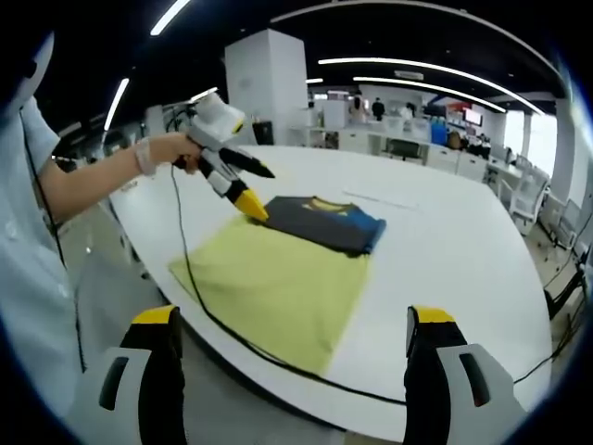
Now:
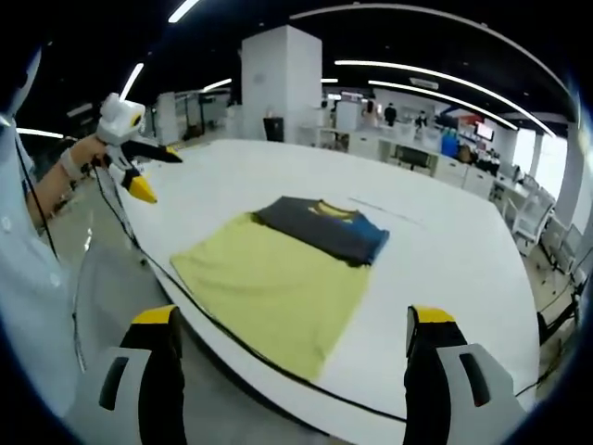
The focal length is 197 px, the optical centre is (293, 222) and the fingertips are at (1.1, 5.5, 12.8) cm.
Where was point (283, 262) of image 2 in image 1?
[281, 259]
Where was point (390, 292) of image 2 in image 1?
[391, 279]
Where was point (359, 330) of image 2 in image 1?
[363, 319]
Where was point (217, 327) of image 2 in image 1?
[219, 328]
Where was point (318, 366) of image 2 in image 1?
[325, 359]
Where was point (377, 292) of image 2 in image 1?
[378, 281]
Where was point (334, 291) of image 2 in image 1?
[334, 283]
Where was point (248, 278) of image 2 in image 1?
[247, 277]
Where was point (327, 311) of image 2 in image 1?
[329, 303]
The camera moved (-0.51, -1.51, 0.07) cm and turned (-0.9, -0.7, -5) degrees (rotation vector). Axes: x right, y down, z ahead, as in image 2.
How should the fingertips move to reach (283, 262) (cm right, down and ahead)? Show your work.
Match in image 1: (281, 259)
Lens distortion: small
Corrected for the turn = (281, 259) rotated by (0.9, 0.7, 5) degrees = (280, 255)
Disparity in y = 255 - 262 = -7 px, too small to triangulate
Depth by eye ~ 38.6 cm
Right of the camera ~ -1.9 cm
Down from the camera ~ 8.0 cm
Offset = (right, down, depth) - fingertips = (-1.9, 8.0, 38.6) - (1.1, 5.5, 12.8) = (-3.0, 2.5, 25.8) cm
Between the fingers? no
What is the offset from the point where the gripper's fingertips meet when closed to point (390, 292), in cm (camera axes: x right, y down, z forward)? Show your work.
Match in image 1: (391, 279)
Lens distortion: too large to triangulate
Depth by eye ~ 31.4 cm
Right of the camera ~ 17.9 cm
Down from the camera ~ 12.8 cm
Offset = (right, down, depth) - fingertips = (17.9, 12.8, 31.4) - (1.1, 5.5, 12.8) = (16.8, 7.3, 18.6) cm
Between the fingers? no
